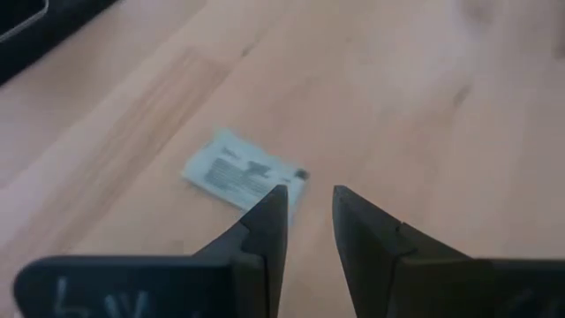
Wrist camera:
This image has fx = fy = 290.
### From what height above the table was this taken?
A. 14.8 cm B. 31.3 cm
A

